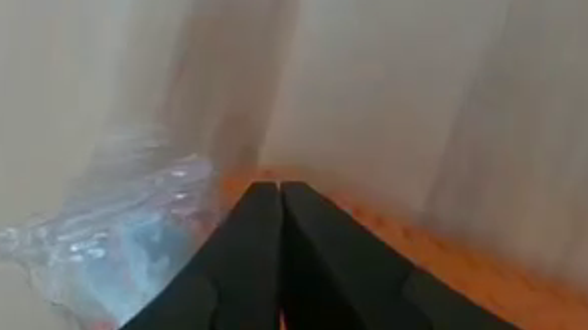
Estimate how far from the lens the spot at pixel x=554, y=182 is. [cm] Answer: roughly 16.8cm
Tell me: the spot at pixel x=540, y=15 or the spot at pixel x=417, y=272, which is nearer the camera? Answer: the spot at pixel x=417, y=272
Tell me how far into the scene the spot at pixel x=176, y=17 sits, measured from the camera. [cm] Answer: roughly 16.8cm
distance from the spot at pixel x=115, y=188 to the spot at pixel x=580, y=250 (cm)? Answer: roughly 12.4cm
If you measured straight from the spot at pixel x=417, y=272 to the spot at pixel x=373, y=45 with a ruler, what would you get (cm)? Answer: roughly 9.7cm
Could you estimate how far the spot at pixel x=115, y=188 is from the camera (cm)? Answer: roughly 18.6cm
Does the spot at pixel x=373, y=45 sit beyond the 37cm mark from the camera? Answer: no
